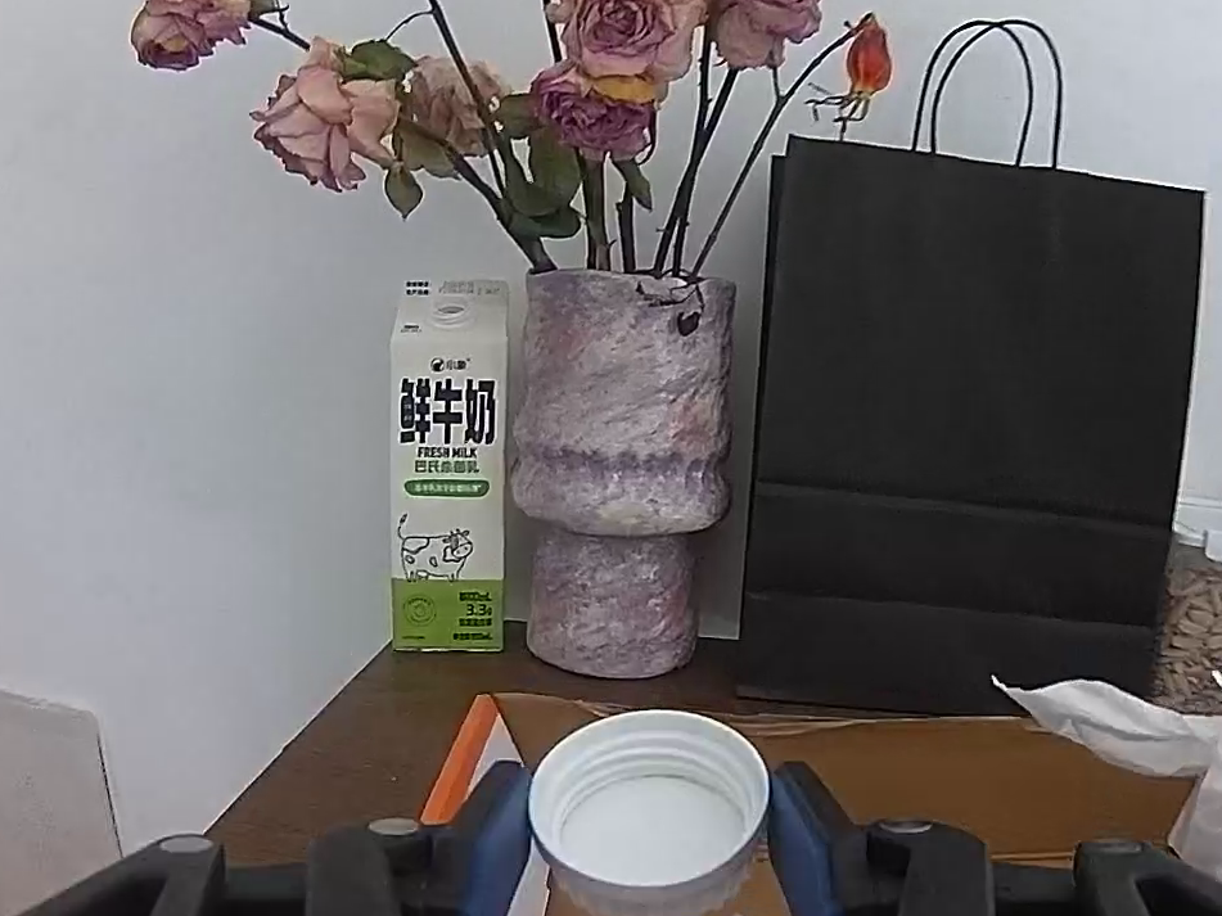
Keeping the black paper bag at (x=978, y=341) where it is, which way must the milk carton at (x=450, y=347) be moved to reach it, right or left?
right
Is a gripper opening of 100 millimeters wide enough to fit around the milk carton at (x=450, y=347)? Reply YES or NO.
YES
